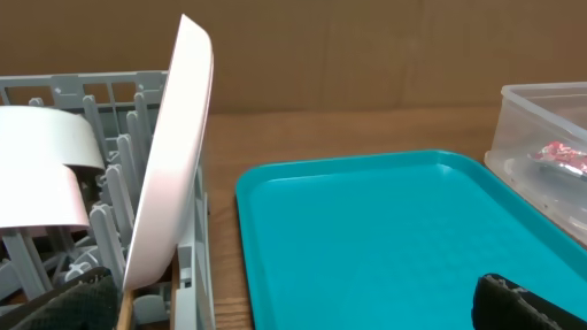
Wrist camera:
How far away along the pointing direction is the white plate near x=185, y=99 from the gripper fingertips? about 10.4 centimeters
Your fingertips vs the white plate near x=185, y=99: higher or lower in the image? lower
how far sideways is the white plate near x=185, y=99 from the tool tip left 5.4 centimeters
